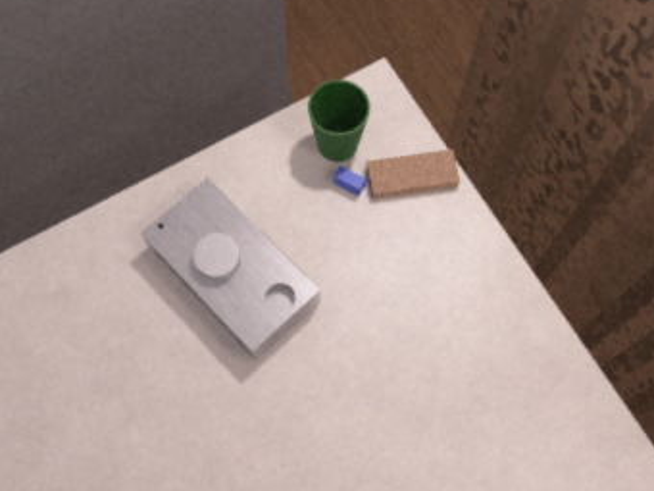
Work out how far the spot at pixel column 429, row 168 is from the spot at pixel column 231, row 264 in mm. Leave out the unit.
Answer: 292
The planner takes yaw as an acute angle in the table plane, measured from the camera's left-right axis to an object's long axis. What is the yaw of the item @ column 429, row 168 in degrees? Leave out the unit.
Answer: 9
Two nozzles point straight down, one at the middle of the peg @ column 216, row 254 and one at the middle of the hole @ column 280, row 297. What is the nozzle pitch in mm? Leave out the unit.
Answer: 89
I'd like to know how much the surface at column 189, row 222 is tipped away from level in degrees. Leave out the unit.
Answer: 0
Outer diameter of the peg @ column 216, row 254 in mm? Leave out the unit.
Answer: 54
